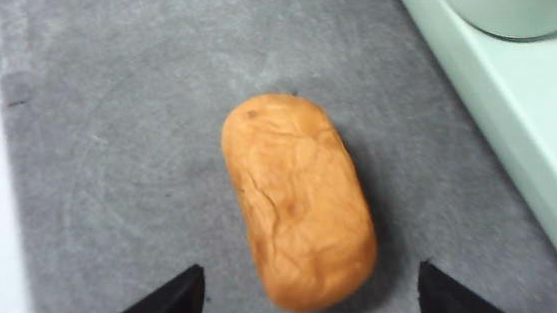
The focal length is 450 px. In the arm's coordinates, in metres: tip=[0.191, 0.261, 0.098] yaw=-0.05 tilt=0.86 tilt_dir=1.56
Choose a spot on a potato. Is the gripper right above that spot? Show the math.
Potato: pixel (309, 227)
Going straight down, the gripper lands at: (316, 306)
Offset right in the picture ≈ -0.002 m
Offset up in the picture ≈ 0.025 m
Picture right, in the arm's axes = (cos(yaw), sin(yaw)) = (cos(-0.05), sin(-0.05)) = (0.999, -0.050)
Picture up, in the arm's axes = (-sin(yaw), cos(yaw)) = (0.050, 0.999)
Move = offset right × picture right + offset up × picture up = -0.002 × (0.999, -0.050) + 0.025 × (0.050, 0.999) = (-0.001, 0.025) m
New position = tip + move = (0.191, 0.261) + (-0.001, 0.025) = (0.190, 0.286) m
Distance to move = √((-0.001)² + 0.025²) = 0.025 m
Lined up (within 0.02 m)? 0.025 ≥ 0.02, so no
